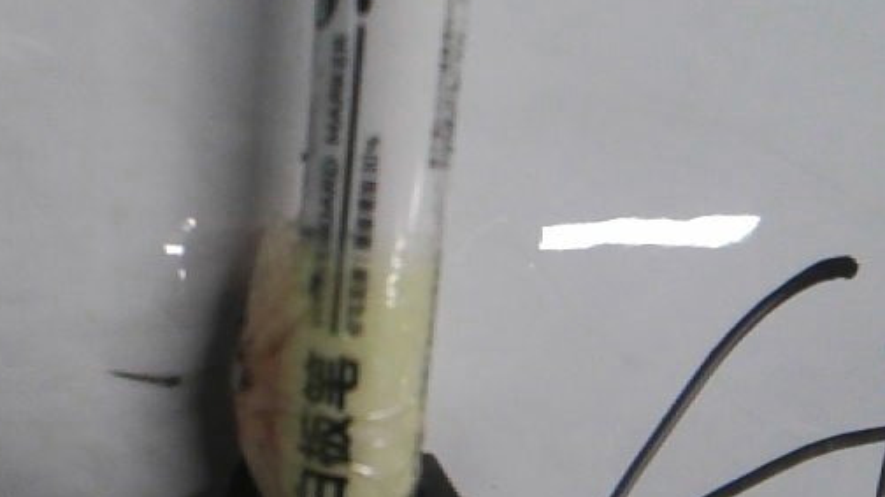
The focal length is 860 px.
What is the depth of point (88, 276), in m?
0.108
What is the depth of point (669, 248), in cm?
13.8
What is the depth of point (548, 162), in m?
0.126
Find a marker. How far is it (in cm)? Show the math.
Location: (336, 336)
Edges: (250, 295), (433, 314)
Apparent span = sqrt((433 - 250)**2 + (314 - 295)**2) = 184 px
Real span ~ 2.2 cm
Distance from the camera = focal length * real span / apparent span = 860 * 2.2 / 184 = 10.3 cm
